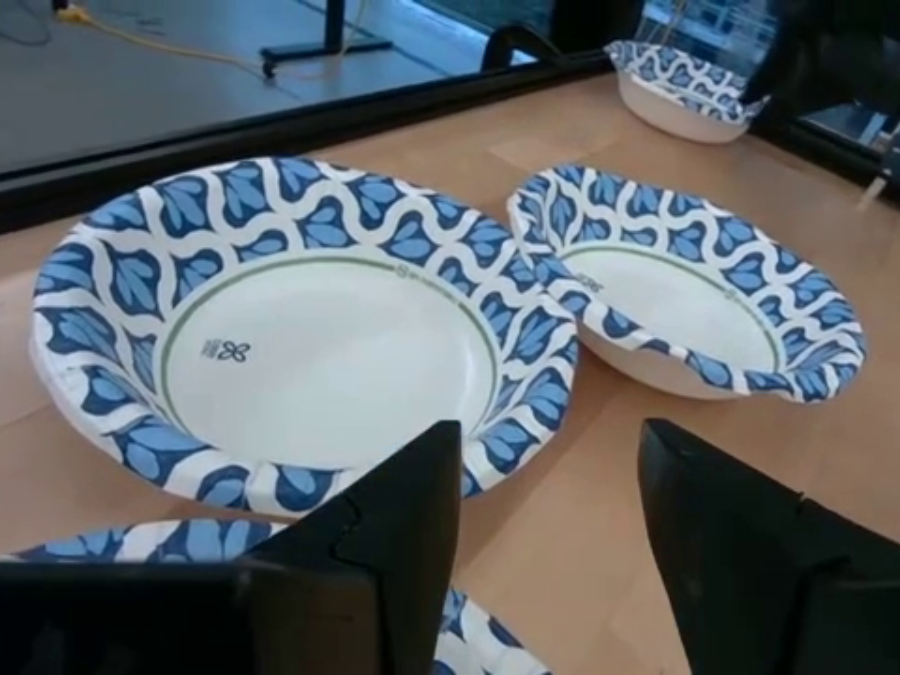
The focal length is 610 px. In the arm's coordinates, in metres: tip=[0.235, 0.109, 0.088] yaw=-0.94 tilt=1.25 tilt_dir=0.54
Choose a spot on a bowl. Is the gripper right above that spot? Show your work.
Bowl: at (711, 315)
Spot straight below the gripper: (460, 636)
Error right in the image ≈ 0.138 m
Error up in the image ≈ 0.205 m
Image right, in the arm's axes = (cos(yaw), sin(yaw)) = (cos(-0.94), sin(-0.94)) = (0.590, -0.808)
Image up, in the arm's axes = (-sin(yaw), cos(yaw)) = (0.808, 0.590)
Move = error right * image right + error up * image up = 0.138 * (0.590, -0.808) + 0.205 * (0.808, 0.590) = (0.247, 0.009) m
New position = tip + move = (0.235, 0.109) + (0.247, 0.009) = (0.482, 0.118) m
Length of the move = sqrt(0.247^2 + 0.009^2) = 0.247 m
Lined up (within 0.02 m)? 0.247 >= 0.02, so no
